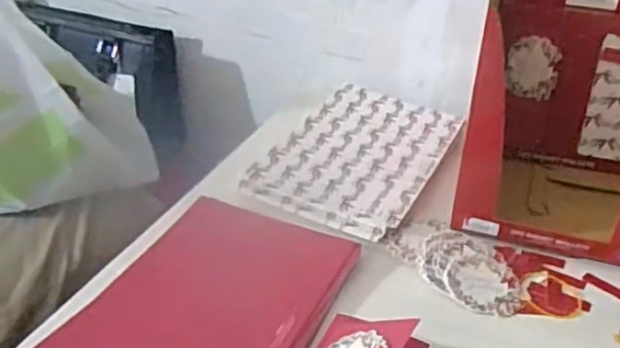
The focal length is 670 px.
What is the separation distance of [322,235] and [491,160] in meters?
0.18

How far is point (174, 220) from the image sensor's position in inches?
26.86

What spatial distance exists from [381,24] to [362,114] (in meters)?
0.14

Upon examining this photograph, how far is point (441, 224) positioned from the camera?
0.69m

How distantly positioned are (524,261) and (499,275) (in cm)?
4.9

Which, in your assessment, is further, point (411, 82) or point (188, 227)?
point (411, 82)

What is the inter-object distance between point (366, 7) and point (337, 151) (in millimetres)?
237

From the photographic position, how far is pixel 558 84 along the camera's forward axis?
0.79 m

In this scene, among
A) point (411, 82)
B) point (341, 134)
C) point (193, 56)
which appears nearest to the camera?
point (341, 134)

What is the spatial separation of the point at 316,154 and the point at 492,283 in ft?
0.86

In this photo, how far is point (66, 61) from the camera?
84.3cm

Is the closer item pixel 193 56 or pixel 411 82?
pixel 411 82

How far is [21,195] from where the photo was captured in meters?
0.88

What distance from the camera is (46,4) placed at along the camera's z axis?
3.624 feet

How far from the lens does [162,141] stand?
102.8cm

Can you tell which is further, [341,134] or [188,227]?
[341,134]

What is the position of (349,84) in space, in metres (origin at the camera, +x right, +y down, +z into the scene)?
(0.059, -0.125, 0.956)

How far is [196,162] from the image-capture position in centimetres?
104.0

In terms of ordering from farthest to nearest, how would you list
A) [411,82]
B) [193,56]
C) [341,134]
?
[193,56] > [411,82] > [341,134]

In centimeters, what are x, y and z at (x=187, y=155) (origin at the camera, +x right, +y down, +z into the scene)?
(-18.0, -2.6, 104.2)

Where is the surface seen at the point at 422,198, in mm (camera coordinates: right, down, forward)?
(123, 27, 715)

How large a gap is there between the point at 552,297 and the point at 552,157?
26.1 centimetres

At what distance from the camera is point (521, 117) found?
821 mm
